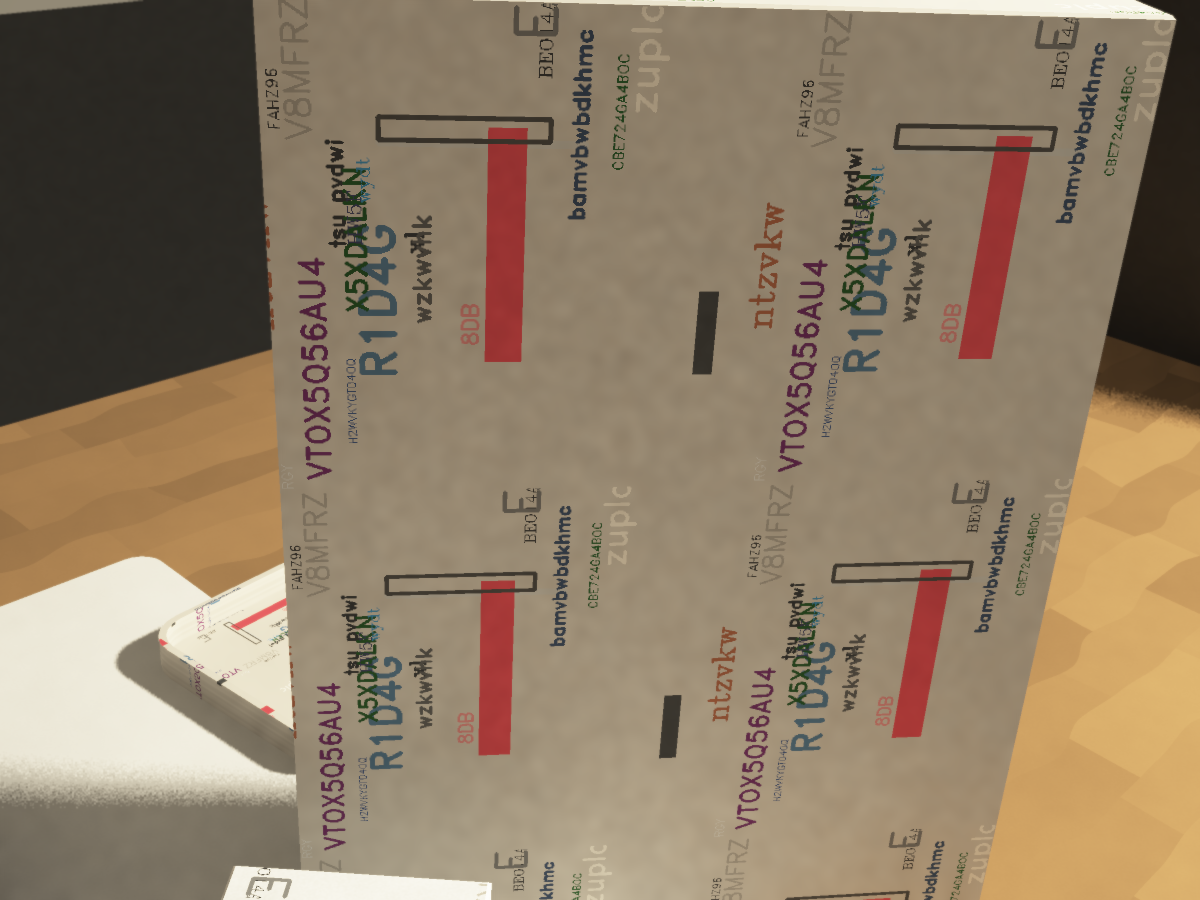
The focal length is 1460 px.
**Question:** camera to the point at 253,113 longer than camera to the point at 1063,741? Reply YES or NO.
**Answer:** YES.

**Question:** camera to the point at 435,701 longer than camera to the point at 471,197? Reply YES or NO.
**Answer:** YES.

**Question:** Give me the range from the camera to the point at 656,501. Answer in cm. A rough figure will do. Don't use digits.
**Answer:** Thirty-seven centimetres.

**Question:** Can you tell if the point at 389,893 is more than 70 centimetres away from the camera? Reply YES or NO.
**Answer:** NO.

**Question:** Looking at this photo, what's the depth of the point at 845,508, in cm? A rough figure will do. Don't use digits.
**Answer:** Thirty-seven centimetres.

